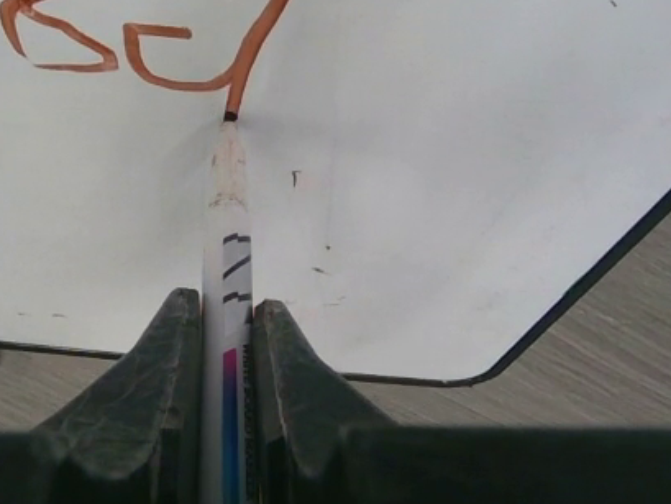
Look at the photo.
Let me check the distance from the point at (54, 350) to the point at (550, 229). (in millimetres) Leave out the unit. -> 197
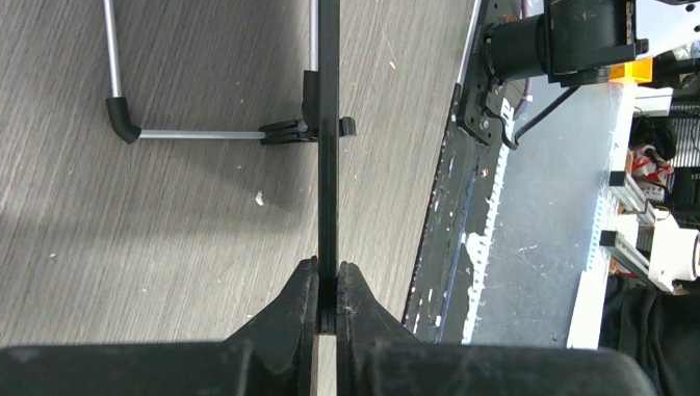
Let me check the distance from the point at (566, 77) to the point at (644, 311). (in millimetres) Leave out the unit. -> 937
